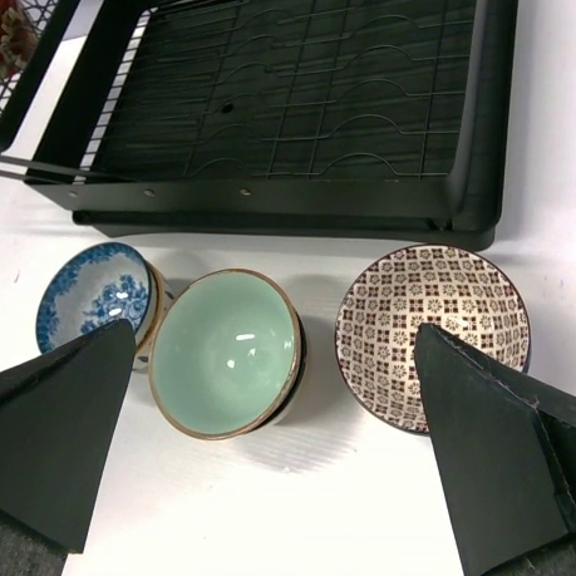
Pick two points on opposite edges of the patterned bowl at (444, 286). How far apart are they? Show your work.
True size ~ 11.6 cm
Edges: (345, 382), (508, 280)
Apparent size = sqrt((508 - 345)**2 + (382 - 280)**2) = 192 px
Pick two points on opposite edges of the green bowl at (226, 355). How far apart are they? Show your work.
True size ~ 11.9 cm
Edges: (226, 270), (226, 437)
Apparent size = 437 - 270 = 167 px
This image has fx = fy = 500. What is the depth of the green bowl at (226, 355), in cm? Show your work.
Distance = focal length * true size / apparent size = 500 * 11.9 / 167 = 35.6 cm
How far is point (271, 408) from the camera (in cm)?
31.5
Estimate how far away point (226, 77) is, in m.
0.533
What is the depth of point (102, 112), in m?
0.552
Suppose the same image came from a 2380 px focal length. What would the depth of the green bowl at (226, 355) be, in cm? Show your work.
Distance = focal length * true size / apparent size = 2380 * 11.9 / 167 = 169.6 cm
